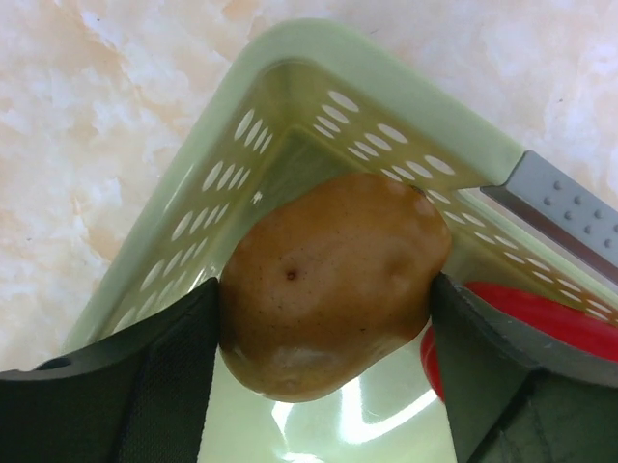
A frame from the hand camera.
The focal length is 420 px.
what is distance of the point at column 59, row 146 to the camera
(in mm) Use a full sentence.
From the viewpoint of this photo, the point at column 59, row 146 is 169 mm away.
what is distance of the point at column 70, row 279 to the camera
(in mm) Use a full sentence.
From the viewpoint of this photo, the point at column 70, row 279 is 177 mm away.
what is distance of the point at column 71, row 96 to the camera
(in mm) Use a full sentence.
From the viewpoint of this photo, the point at column 71, row 96 is 167 mm away.
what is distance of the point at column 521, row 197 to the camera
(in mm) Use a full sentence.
From the viewpoint of this photo, the point at column 521, row 197 is 95 mm away.
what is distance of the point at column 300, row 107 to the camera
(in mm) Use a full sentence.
From the viewpoint of this photo, the point at column 300, row 107 is 135 mm away.
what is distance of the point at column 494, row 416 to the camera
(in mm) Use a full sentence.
From the viewpoint of this photo, the point at column 494, row 416 is 88 mm away.
